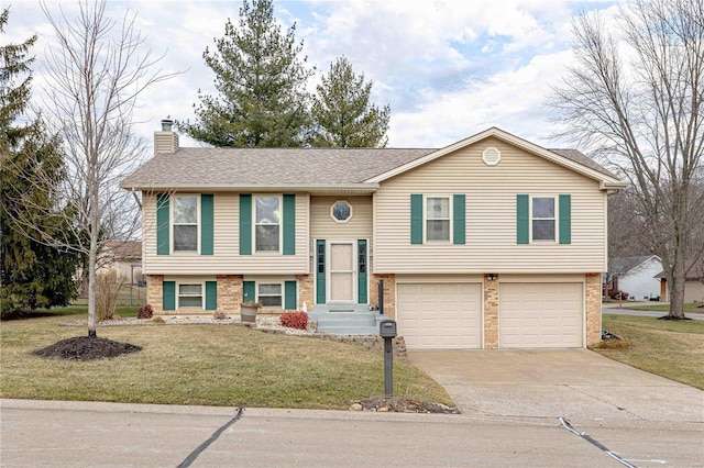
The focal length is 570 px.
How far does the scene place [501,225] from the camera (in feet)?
53.1

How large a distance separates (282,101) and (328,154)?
506 inches

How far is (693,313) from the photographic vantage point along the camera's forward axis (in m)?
34.3

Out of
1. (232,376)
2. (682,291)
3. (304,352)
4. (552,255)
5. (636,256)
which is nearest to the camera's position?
(232,376)

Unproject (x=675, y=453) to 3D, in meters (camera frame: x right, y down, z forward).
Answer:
(3.63, 2.46, 6.34)

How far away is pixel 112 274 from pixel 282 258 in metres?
5.22

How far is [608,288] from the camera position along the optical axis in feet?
199

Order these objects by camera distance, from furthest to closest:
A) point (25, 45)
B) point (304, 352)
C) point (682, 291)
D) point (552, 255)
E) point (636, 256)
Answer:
point (636, 256) > point (682, 291) > point (25, 45) > point (552, 255) > point (304, 352)

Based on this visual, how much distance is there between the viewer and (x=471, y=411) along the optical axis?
26.7 ft

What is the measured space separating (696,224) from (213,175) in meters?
23.7

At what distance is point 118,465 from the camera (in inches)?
202

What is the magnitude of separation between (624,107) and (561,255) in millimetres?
13113

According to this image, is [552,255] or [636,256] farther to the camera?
[636,256]

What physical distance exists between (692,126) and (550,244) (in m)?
13.4

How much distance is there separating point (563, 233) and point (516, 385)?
22.8 ft

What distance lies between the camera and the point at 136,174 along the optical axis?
16.5m

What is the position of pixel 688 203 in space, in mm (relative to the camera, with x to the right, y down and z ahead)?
(14903, -1342, 25078)

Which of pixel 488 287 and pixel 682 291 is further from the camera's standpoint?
pixel 682 291

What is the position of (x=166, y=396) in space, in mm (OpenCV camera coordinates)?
(-2541, 2225, 7754)

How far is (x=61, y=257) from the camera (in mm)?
18312

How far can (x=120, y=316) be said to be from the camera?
16.5 m

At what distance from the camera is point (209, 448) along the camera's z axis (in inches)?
225

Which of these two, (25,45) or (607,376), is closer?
(607,376)
